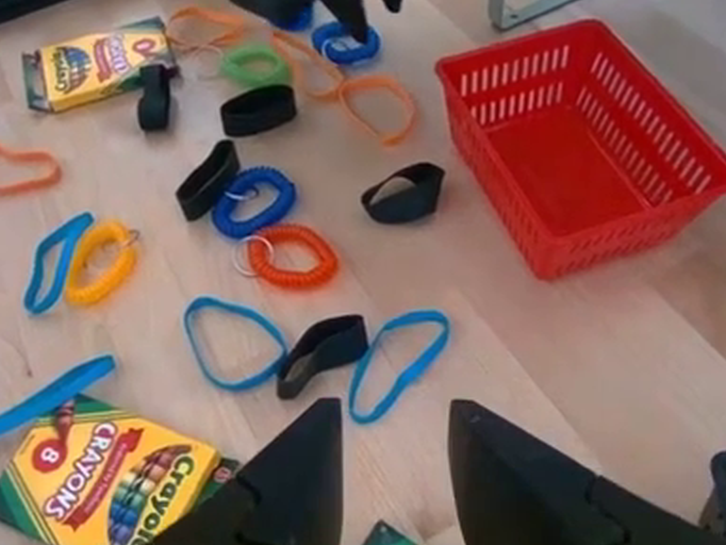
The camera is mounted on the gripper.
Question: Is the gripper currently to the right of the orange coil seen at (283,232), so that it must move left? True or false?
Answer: True.

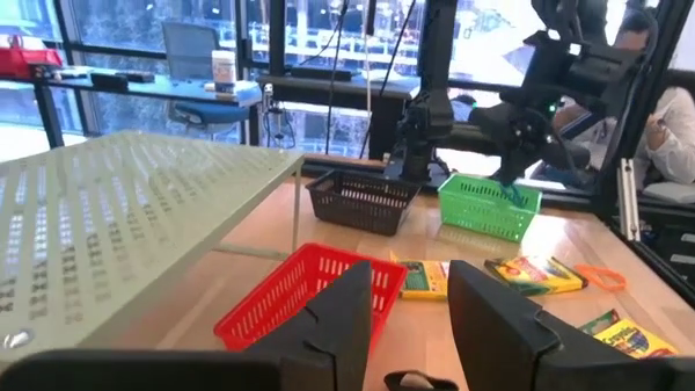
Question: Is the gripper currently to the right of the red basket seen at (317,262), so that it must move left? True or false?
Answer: True.

